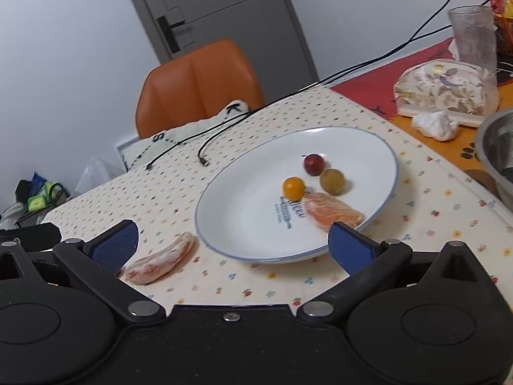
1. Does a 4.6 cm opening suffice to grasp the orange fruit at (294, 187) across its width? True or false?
true
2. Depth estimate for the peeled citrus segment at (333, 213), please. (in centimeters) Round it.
about 24 cm
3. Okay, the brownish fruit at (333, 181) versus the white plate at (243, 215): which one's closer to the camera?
the brownish fruit
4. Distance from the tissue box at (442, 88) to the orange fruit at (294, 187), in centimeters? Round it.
about 23 cm
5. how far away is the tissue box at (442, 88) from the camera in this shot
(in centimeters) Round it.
about 29 cm
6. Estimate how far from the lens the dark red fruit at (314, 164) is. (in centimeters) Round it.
about 33 cm
